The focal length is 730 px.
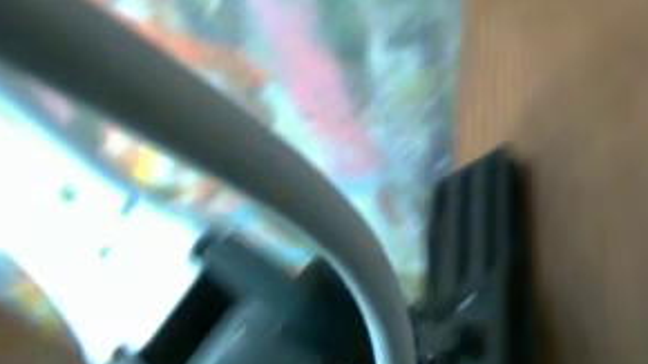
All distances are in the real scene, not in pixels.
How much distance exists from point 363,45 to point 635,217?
55.0cm

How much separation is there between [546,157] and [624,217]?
3.37 inches

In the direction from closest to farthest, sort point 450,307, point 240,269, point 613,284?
point 240,269
point 613,284
point 450,307

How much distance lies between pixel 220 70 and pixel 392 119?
22.4 centimetres

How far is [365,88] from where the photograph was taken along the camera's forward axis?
35.50 inches

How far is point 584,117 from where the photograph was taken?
1.419ft

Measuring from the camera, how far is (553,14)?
534 mm

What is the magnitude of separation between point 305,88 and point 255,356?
2.332 ft

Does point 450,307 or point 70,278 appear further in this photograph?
point 450,307

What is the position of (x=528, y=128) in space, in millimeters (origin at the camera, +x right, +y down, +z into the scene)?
(136, -35, 469)

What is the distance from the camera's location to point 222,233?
253mm

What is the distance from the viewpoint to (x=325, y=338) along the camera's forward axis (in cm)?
22.9

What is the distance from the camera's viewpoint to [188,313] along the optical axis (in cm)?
24.8

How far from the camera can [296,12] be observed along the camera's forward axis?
0.847 metres

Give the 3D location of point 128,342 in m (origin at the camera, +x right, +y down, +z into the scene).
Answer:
(-0.064, 0.053, 0.244)

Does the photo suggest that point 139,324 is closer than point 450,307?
Yes

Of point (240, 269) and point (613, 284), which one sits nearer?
point (240, 269)

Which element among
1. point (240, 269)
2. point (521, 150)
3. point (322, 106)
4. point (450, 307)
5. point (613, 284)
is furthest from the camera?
point (322, 106)

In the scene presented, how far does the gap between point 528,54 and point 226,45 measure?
46.0 cm

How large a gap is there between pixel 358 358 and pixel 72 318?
0.100m

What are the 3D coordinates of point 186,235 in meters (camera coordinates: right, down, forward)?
(-0.047, 0.019, 0.258)

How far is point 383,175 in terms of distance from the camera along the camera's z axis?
995mm

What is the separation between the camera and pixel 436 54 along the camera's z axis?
0.853 meters
